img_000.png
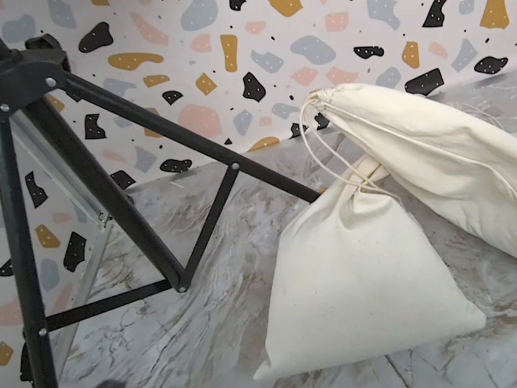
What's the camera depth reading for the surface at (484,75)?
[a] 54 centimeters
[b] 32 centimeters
a
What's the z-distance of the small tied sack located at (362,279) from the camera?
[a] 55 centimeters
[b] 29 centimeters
b
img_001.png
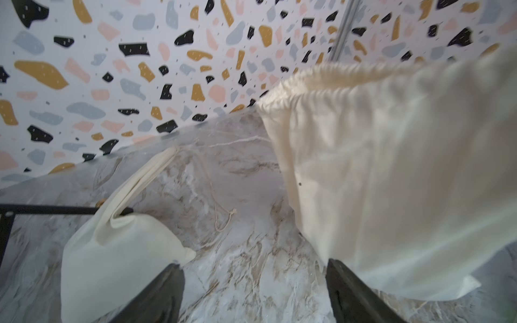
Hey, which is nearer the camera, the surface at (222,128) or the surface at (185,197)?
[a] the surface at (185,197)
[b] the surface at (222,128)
a
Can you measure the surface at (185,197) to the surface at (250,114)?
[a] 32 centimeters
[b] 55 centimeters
a
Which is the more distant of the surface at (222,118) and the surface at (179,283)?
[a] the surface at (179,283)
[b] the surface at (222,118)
b
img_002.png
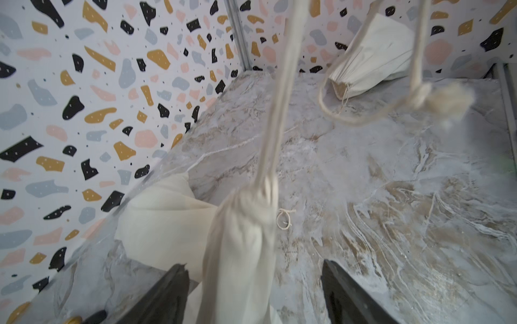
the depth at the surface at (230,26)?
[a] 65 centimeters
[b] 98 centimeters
a
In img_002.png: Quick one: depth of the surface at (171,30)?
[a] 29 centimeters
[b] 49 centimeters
b
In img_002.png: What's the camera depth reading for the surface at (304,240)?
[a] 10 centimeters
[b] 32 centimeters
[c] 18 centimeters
b
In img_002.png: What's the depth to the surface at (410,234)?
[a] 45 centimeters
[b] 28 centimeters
b
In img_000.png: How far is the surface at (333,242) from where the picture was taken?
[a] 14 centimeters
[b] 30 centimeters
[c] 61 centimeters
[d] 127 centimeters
b
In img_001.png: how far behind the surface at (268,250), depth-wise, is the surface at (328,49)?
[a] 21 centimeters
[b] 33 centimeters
b
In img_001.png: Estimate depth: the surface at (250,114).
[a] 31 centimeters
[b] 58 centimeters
b
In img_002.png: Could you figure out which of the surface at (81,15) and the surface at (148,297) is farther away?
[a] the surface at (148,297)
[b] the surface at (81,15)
b
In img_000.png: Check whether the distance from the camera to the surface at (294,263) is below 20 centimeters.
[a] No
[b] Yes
a
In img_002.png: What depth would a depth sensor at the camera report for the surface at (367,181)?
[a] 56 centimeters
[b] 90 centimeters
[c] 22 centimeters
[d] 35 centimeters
d
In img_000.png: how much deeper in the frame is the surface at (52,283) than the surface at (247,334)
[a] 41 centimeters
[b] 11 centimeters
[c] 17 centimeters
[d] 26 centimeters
c
